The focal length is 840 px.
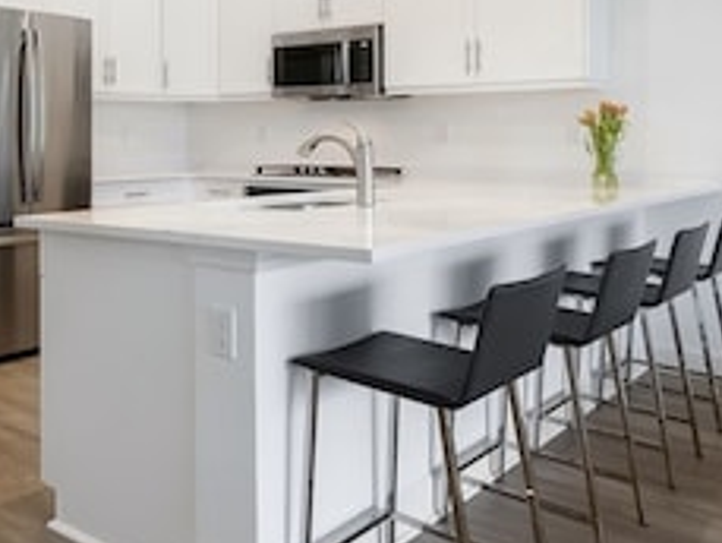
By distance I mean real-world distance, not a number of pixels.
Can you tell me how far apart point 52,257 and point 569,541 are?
5.59 feet

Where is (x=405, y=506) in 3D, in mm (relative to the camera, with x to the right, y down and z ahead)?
(89, 677, 2743)

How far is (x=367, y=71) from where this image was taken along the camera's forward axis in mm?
4863

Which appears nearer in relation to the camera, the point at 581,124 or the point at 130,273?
the point at 130,273

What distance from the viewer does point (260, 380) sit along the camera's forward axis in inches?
80.0

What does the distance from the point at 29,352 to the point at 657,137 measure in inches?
131

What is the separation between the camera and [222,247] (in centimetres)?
197

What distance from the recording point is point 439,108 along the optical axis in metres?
5.08

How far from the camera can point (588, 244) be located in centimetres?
389

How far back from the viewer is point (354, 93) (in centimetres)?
488

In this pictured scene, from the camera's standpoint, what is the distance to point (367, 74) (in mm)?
4866

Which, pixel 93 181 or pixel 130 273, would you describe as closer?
pixel 130 273

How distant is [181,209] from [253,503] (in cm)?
93

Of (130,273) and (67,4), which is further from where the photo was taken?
(67,4)

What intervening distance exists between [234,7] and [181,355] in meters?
3.80

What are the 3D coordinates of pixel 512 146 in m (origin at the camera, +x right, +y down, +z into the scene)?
(0.77, -0.71, 4.89)

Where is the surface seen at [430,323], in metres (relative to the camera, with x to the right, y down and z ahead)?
(0.18, 0.15, 2.84)

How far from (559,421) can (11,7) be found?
3.30 m

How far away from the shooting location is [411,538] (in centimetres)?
270

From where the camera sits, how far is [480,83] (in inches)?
180

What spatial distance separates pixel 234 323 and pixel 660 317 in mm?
3304
